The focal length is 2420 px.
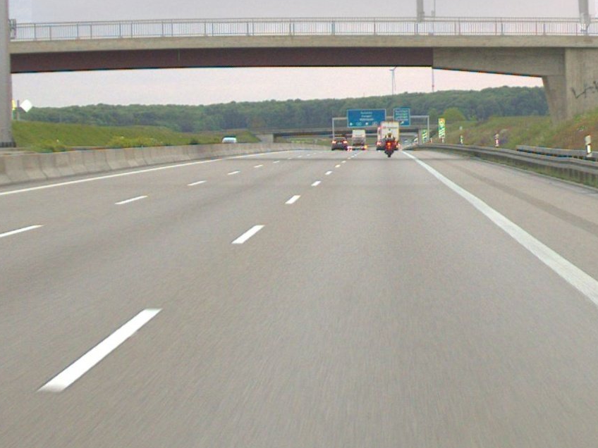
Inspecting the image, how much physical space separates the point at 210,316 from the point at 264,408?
20.4 feet

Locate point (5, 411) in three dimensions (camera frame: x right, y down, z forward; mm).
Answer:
(-1578, 1001, 13137)

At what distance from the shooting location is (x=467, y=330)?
18131mm

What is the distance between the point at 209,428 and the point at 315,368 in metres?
3.00

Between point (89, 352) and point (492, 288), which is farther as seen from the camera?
point (492, 288)

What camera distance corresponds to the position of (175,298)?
21.5m

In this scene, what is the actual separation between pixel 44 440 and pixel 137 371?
3.33 meters

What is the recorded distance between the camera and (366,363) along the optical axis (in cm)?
1580

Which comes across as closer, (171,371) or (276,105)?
(171,371)

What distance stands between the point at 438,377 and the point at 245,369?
4.27 feet

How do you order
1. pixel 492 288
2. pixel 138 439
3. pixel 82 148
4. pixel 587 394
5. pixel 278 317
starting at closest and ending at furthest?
pixel 138 439
pixel 587 394
pixel 278 317
pixel 492 288
pixel 82 148

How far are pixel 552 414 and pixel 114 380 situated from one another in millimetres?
3085

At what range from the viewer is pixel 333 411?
42.9 feet

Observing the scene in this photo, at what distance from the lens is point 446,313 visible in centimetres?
1978

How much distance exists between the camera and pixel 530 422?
499 inches

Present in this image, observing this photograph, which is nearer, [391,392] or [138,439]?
[138,439]

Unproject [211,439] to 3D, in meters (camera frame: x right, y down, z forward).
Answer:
(-0.43, 1.06, 11.96)

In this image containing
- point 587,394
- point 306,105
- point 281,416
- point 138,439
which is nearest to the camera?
point 138,439

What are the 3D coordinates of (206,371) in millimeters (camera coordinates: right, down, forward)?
(-580, 923, 15277)

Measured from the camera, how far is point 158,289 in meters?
22.6

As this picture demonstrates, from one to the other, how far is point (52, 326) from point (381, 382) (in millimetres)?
4802

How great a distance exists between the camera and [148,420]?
12667 millimetres

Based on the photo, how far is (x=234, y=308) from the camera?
66.9 ft
